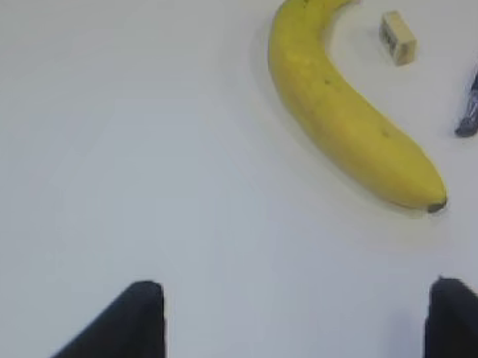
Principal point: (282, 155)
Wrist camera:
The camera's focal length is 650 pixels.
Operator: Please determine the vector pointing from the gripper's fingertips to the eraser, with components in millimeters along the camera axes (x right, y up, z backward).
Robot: (76, 111, -320)
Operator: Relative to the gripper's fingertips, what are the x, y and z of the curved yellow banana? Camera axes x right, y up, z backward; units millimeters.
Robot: (38, 46, -257)
